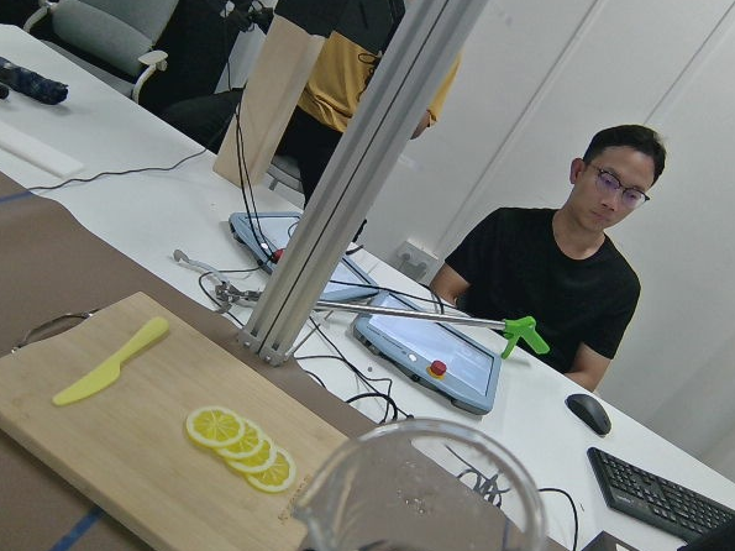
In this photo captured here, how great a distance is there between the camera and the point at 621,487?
106.3 cm

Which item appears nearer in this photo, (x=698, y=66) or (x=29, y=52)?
(x=29, y=52)

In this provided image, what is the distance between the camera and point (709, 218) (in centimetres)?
229.8

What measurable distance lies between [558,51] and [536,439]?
1.72 meters

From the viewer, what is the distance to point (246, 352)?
28.50 inches

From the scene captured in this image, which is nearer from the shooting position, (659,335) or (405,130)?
(405,130)

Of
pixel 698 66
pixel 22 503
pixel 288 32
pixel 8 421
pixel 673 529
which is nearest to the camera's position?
pixel 22 503

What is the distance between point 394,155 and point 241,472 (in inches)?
13.99

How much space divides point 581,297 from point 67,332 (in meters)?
1.23

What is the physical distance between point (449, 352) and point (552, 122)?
1.55 meters

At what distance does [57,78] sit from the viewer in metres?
1.38

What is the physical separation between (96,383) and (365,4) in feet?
3.03

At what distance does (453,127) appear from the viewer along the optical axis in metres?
2.45

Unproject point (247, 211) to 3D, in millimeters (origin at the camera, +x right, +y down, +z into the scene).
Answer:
(-254, -135, 1209)

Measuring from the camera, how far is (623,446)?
1228 mm

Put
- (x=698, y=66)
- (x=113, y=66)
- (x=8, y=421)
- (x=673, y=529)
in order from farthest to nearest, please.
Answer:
(x=113, y=66) > (x=698, y=66) > (x=673, y=529) > (x=8, y=421)

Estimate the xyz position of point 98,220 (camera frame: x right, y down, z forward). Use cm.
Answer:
(-47.0, -9.6, 99.6)

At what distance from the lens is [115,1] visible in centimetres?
237.1

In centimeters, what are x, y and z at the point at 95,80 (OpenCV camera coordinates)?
(-71.1, -51.0, 148.8)

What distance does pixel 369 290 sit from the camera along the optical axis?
1190 mm

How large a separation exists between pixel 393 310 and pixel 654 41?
1742 mm

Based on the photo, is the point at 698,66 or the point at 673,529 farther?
the point at 698,66

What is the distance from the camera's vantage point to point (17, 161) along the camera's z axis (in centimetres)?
102.3
